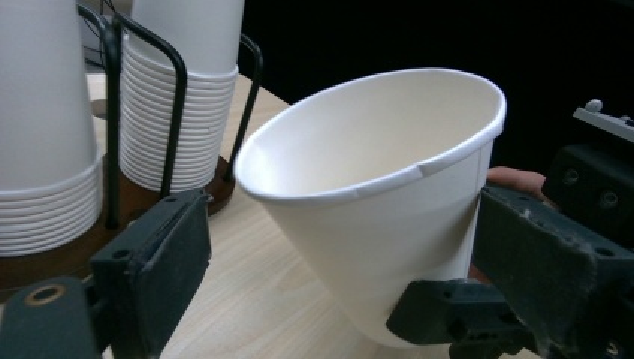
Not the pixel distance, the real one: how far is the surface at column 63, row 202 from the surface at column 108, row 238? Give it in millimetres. 39
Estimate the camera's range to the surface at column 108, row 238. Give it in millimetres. 203
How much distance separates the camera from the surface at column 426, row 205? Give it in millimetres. 87
